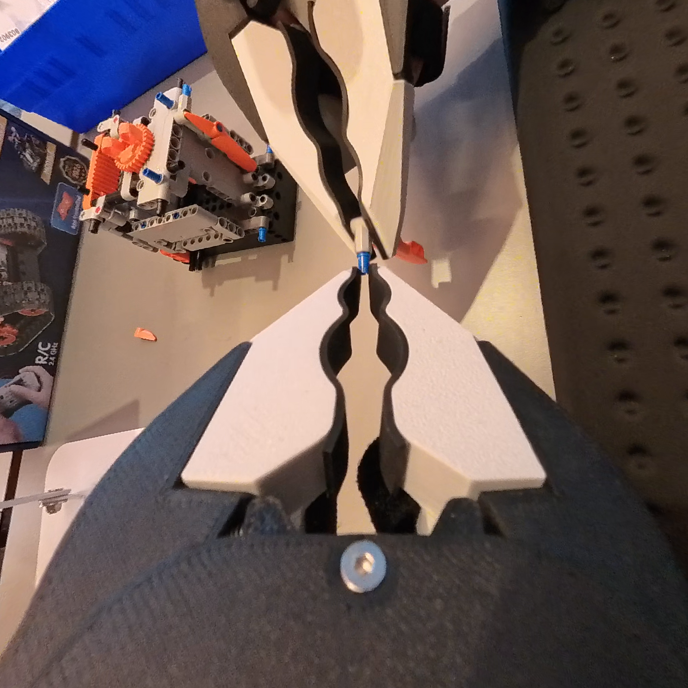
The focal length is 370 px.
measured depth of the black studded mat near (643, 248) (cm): 16
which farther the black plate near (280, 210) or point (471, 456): black plate near (280, 210)
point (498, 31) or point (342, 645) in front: point (342, 645)
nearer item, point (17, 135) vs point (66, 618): point (66, 618)
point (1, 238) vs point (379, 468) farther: point (1, 238)
